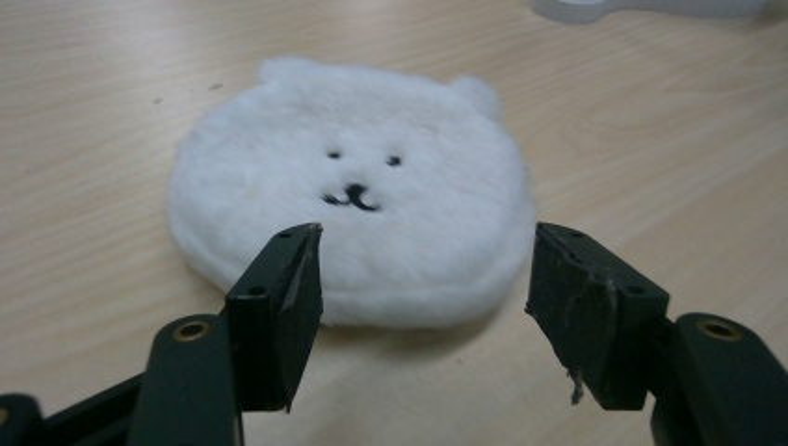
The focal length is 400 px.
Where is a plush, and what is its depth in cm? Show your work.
Location: (370, 151)
Edge pixels: (171, 176), (531, 215)
Apparent size = √((531 - 171)² + (215 - 176)²) = 362 px
Real size ≈ 14.2 cm
Distance = focal length × real size / apparent size = 400 × 14.2 / 362 = 15.7 cm
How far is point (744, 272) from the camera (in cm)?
17.1
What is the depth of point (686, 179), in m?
0.207
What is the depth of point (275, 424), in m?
0.123
